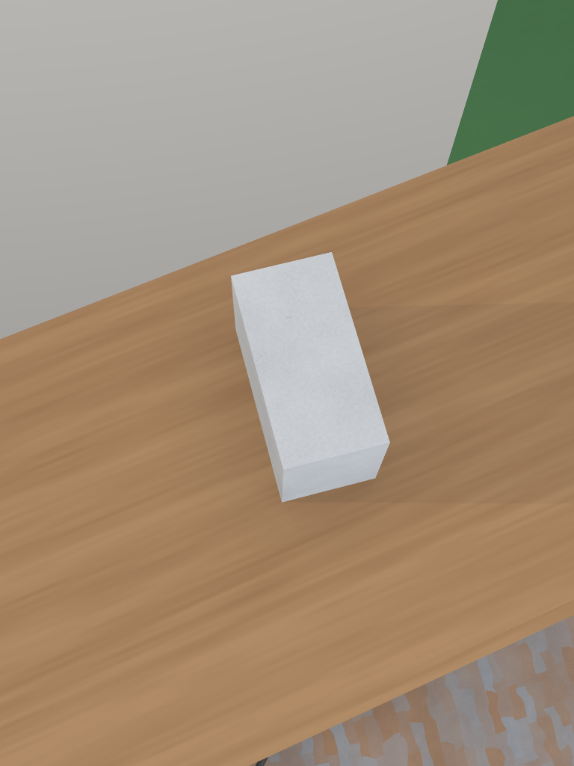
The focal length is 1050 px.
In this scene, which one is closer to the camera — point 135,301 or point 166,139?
point 135,301

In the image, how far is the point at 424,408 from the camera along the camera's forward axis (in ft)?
1.115

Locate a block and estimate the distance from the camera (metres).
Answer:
(308, 376), 0.297 metres

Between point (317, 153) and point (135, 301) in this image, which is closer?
point (135, 301)

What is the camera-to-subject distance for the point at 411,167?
1388 millimetres

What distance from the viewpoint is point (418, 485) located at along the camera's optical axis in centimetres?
33.2

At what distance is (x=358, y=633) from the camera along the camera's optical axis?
1.041ft

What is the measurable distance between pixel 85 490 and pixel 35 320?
50.68 inches

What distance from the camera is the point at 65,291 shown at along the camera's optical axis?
4.926 ft

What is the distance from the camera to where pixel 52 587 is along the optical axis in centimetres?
32.0

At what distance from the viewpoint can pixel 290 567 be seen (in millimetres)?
323

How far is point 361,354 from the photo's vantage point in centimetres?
30.0

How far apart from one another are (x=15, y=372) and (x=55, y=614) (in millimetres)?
79

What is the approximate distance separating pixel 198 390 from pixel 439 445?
8.0 centimetres

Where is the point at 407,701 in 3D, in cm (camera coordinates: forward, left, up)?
(81.9, -9.4, -24.9)

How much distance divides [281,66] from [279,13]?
8.9 centimetres

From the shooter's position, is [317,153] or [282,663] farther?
[317,153]

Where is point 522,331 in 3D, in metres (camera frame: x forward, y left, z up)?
(0.349, -0.078, 0.017)
